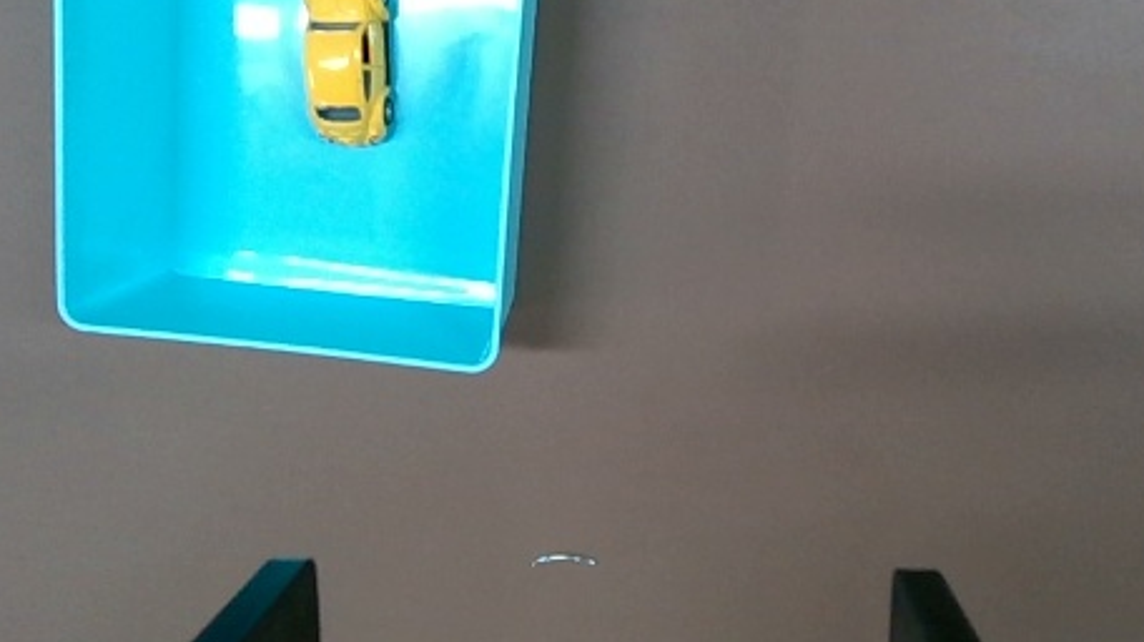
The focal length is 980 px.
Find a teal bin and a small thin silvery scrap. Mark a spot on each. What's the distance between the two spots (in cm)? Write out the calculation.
Teal bin: pixel (111, 48), depth: about 53.7 cm
Small thin silvery scrap: pixel (563, 557), depth: about 65.4 cm
Gap in the image plane: about 39.8 cm
Depth gap = 65.4 - 53.7 = 11.7 cm
Straight-line distance = sqrt(gap in the image plane^2 + depth gap^2) = sqrt(39.8^2 + 11.7^2) = 41.5 cm
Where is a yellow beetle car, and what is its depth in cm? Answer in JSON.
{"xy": [347, 56], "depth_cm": 55.8}
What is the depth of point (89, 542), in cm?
65.7
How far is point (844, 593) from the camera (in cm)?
65.5
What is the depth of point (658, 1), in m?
0.586
